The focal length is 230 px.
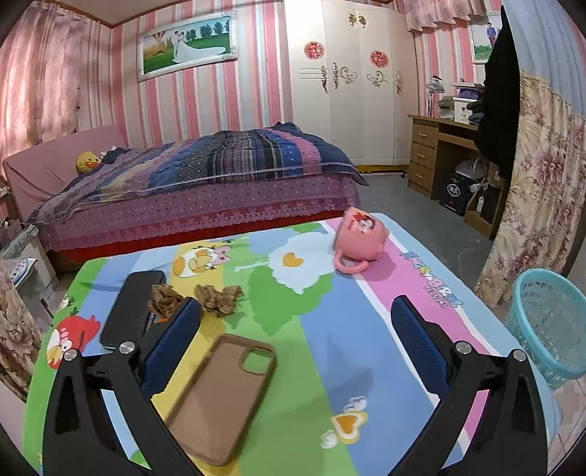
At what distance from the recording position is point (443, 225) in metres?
1.42

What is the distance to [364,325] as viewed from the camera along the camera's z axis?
0.26m

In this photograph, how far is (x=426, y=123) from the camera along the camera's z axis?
1.64 meters

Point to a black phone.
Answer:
[132, 307]

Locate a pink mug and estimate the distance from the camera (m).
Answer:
[359, 243], 0.333 m

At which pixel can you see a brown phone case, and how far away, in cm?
[223, 398], 18.4 cm

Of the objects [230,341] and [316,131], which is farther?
[316,131]

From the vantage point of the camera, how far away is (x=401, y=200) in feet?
5.99

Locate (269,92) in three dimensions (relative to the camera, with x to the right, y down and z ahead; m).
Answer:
(-0.291, -1.790, 2.472)

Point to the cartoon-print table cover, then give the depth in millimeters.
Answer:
[325, 334], 253 millimeters

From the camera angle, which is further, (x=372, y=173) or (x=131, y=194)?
(x=372, y=173)

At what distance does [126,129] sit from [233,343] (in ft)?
10.91

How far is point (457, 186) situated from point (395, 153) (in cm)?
113.4

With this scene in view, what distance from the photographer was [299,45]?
1.76m

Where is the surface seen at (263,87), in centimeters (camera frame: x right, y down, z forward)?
(-36.0, -184.6, 242.3)

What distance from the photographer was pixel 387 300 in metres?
0.29

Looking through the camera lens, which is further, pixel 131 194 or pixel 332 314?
pixel 131 194

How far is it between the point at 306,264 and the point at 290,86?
222.9 cm

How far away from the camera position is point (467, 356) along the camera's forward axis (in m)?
0.06

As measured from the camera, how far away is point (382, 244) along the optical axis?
0.34 meters

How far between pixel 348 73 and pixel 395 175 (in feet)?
4.14
